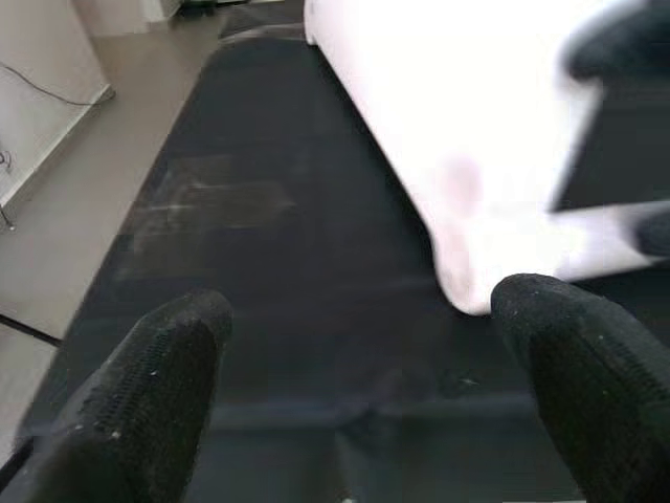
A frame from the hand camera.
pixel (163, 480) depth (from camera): 2.5in
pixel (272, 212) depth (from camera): 13.1in
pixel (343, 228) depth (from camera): 12.2in
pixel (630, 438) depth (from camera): 2.4in
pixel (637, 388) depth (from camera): 2.5in
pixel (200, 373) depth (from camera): 3.1in
